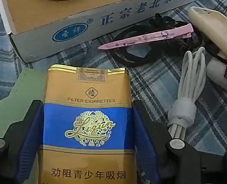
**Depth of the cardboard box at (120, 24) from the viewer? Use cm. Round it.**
18 centimetres

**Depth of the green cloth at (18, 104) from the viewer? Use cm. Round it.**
14 centimetres

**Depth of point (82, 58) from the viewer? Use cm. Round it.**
17 centimetres

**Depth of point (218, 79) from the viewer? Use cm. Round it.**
15 centimetres

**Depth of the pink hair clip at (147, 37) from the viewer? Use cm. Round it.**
17 centimetres

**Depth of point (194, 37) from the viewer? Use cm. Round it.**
18 centimetres

